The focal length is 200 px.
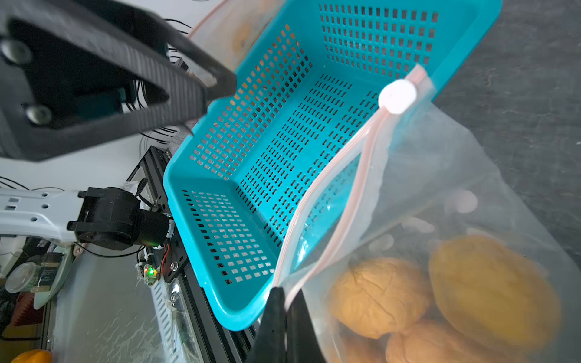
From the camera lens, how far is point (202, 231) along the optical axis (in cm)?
25.9

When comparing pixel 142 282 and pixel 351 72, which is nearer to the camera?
pixel 351 72

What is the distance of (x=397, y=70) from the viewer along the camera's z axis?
26.3cm

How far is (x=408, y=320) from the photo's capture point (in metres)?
0.156

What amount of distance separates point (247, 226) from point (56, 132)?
0.252 metres

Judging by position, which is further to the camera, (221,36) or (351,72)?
(351,72)

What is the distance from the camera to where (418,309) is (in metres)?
0.159

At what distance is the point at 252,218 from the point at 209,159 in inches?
4.70

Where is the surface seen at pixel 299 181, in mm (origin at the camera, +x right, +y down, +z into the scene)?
(23, 0, 309)

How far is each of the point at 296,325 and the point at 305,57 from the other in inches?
14.76

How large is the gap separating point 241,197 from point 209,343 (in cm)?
21.3

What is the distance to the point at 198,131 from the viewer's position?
318 mm

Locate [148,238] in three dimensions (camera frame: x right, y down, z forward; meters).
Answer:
(-0.258, 0.102, 0.384)

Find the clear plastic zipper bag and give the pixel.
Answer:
[439,176]

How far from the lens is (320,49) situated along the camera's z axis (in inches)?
13.48

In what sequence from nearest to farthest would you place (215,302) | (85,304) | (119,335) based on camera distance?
1. (215,302)
2. (119,335)
3. (85,304)

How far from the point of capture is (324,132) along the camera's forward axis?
0.316 meters

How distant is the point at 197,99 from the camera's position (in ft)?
0.304
